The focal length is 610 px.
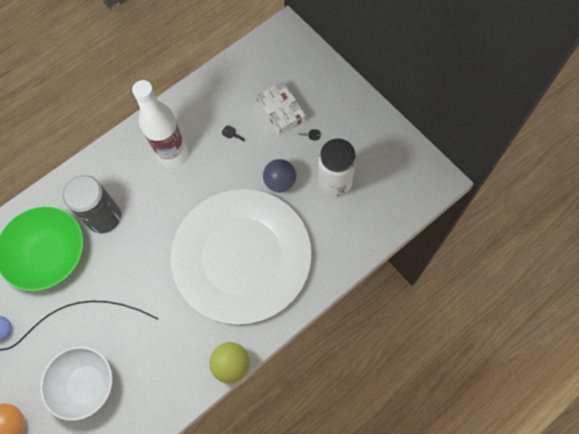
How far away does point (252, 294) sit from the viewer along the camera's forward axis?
1060mm

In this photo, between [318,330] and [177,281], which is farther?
[318,330]

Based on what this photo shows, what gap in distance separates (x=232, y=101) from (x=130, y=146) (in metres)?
0.217

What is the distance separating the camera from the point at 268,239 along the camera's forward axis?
1095 mm

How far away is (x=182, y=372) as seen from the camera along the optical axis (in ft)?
3.352

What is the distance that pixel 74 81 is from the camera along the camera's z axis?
6.948ft

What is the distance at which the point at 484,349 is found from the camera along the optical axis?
5.780ft

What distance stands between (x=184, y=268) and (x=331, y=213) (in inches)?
11.09

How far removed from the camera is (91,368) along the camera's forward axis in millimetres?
1023

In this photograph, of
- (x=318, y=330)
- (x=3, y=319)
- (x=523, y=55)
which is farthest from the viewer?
(x=318, y=330)

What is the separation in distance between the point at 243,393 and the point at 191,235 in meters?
0.797

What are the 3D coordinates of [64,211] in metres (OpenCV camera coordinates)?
(-0.401, -0.010, 1.080)

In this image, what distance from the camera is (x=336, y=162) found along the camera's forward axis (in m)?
1.016

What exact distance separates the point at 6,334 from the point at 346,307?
1.024 metres

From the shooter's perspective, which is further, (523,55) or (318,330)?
(318,330)

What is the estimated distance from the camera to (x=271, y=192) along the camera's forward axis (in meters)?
1.132

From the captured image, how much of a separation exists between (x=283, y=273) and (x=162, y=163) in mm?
312

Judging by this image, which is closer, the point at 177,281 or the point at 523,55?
the point at 523,55

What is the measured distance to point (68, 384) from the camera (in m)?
1.015

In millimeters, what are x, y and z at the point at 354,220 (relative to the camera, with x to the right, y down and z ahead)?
(119, 6, 1108)

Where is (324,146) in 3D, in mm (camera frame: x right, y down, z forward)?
(59, -119, 1027)

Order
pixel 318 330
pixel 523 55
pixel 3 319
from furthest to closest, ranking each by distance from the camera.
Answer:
pixel 318 330
pixel 3 319
pixel 523 55

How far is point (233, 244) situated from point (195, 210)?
94mm
